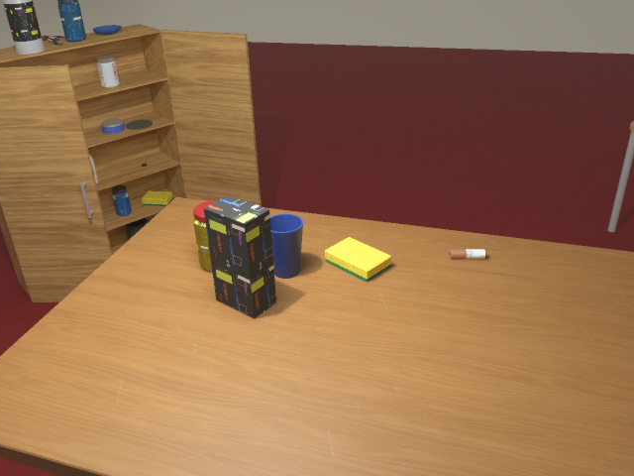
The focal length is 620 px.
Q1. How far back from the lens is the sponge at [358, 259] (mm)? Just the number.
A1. 1170

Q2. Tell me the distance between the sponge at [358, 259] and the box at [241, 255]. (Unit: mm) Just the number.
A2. 259

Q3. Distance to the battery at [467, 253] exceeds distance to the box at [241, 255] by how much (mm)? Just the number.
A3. 191

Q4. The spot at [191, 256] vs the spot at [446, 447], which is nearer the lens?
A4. spot at [446, 447]

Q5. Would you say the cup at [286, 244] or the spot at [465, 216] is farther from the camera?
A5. spot at [465, 216]

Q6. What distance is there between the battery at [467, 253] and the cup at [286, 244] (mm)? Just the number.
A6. 351

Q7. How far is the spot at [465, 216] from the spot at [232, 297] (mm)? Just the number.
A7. 1864

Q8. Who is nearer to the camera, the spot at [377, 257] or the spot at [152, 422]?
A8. spot at [152, 422]

